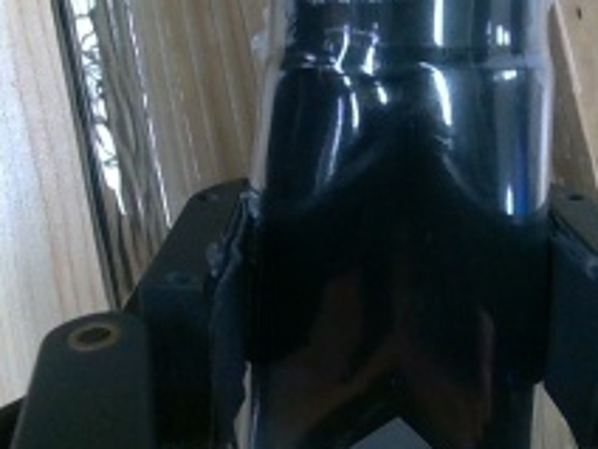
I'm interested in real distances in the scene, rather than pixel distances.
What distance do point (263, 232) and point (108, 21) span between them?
15.5 cm

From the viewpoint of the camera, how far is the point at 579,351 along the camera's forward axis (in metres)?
0.078

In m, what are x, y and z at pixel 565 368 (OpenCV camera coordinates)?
(0.036, 0.020, 0.082)

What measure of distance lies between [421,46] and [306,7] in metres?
0.016

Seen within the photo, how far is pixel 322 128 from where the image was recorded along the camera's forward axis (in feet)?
0.264

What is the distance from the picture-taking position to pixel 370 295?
81 mm

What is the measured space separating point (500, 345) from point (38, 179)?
0.176m

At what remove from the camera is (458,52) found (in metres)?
0.076

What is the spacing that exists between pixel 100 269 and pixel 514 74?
16.6cm

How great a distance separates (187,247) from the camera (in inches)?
3.20

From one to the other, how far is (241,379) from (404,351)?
24 millimetres

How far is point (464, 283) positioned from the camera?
0.262 feet

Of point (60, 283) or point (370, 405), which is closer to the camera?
point (370, 405)

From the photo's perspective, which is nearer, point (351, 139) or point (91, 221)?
point (351, 139)

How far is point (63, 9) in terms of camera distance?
21.2 cm

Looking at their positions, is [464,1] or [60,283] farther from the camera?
[60,283]

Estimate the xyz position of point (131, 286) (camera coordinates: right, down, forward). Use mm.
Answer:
(-56, 21, 210)

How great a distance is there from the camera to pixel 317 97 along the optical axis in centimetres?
8.0

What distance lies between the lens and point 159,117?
21.0 centimetres

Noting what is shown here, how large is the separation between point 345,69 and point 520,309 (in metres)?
0.040

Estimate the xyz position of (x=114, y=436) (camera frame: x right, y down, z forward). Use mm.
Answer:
(-17, 19, 57)
